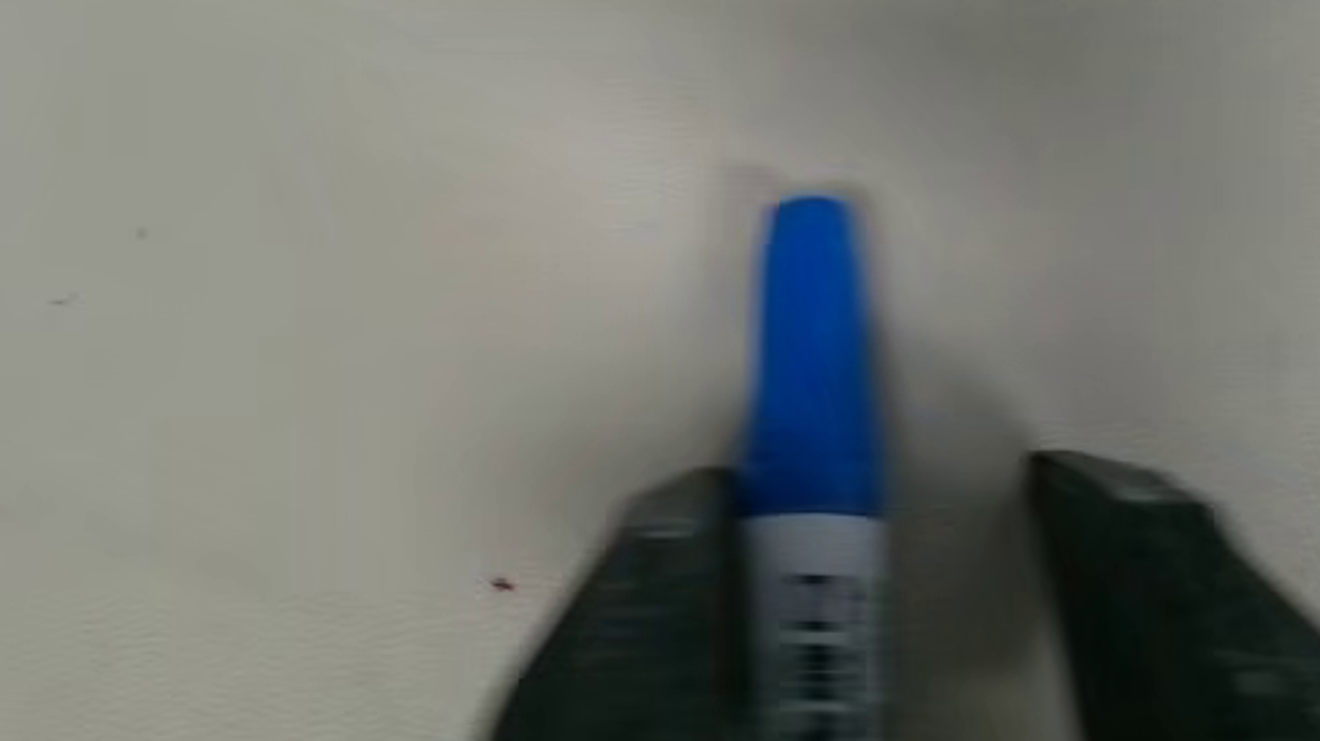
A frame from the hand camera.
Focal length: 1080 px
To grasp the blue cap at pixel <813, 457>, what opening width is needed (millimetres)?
Approximately 10 millimetres
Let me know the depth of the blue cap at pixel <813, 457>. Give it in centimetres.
Approximately 9.9 centimetres
